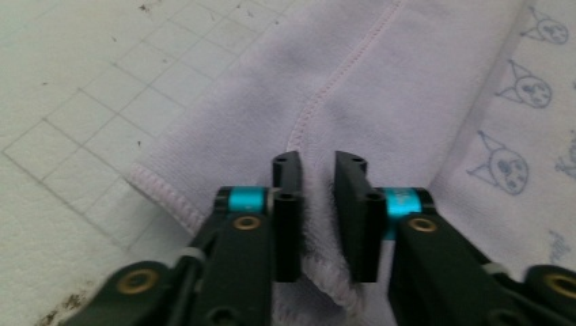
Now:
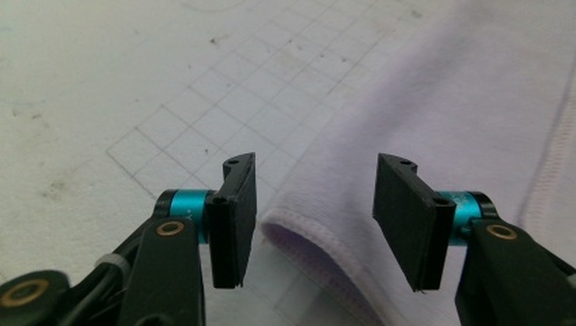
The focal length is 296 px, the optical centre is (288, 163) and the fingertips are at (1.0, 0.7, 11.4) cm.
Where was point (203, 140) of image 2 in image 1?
[134, 130]
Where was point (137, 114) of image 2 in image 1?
[46, 102]
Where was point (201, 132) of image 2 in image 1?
[132, 120]
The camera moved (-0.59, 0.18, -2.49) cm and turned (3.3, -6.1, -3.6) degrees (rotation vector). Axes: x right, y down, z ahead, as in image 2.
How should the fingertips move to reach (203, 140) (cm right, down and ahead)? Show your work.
In image 1: (134, 130)
Lens distortion: small
Corrected for the turn = (134, 130) rotated by (-3.3, 6.1, 3.6) degrees = (174, 140)
Disparity in x = 174 - 203 = -29 px
Pixels from centre = 174 - 288 = -114 px
Depth = (focal length × move right - pixels from centre × move ahead) / disparity = (296 × (-0.59) - (-114) × (-2.49)) / (-29) = (-174.64 - 283.86) / (-29) = -458.5 / (-29) = 15.8 cm
Right of the camera = (x - centre x) × depth / focal length = (203 - 288) × 15.8 / 296 = -4.5 cm
Down from the camera = (y - centre y) × depth / focal length = (140 - 163) × 15.8 / 296 = -1.2 cm
From the fingertips = (right, down, depth) - fingertips = (-4.5, -1.2, 15.8) - (1.0, 0.7, 11.4) = (-5.5, -1.9, 4.4) cm
Between the fingers? no
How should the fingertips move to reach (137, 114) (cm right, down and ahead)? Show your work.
In image 1: (46, 102)
Lens distortion: small
Corrected for the turn = (46, 102) rotated by (-3.3, 6.1, 3.6) degrees = (100, 111)
Disparity in x = 100 - 137 = -37 px
Pixels from centre = 100 - 288 = -188 px
Depth = (focal length × move right - pixels from centre × move ahead) / disparity = (296 × (-0.59) - (-188) × (-2.49)) / (-37) = (-174.64 - 468.12) / (-37) = -642.76 / (-37) = 17.4 cm
Right of the camera = (x - centre x) × depth / focal length = (137 - 288) × 17.4 / 296 = -8.9 cm
Down from the camera = (y - centre y) × depth / focal length = (114 - 163) × 17.4 / 296 = -2.9 cm
From the fingertips = (right, down, depth) - fingertips = (-8.9, -2.9, 17.4) - (1.0, 0.7, 11.4) = (-9.9, -3.6, 6.0) cm
Between the fingers? no
